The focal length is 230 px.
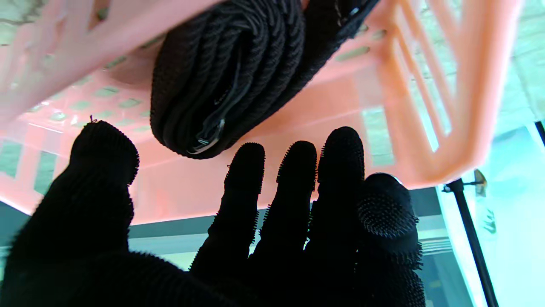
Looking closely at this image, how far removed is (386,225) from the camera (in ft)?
0.237

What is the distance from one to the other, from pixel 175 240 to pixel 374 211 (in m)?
0.424

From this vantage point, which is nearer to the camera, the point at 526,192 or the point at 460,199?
the point at 460,199

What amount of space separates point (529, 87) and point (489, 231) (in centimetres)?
152.8

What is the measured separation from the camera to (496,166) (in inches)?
50.95

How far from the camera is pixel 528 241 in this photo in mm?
1148

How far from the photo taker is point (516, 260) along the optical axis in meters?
1.165

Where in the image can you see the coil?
(230, 72)

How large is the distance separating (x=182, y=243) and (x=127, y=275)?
42.2cm

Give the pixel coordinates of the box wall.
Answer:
(425, 85)

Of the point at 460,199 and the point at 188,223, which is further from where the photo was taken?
the point at 460,199

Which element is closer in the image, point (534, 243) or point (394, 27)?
point (394, 27)

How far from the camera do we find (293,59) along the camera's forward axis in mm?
97

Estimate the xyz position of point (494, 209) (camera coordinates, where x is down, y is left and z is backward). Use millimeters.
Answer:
(264, -1261, -1267)

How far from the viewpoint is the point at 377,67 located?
0.144m

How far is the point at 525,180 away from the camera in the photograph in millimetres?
1206

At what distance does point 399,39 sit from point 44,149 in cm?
26.0

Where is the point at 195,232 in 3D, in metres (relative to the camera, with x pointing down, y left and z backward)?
(0.133, 0.134, -0.440)

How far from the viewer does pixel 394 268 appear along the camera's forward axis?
0.074 metres
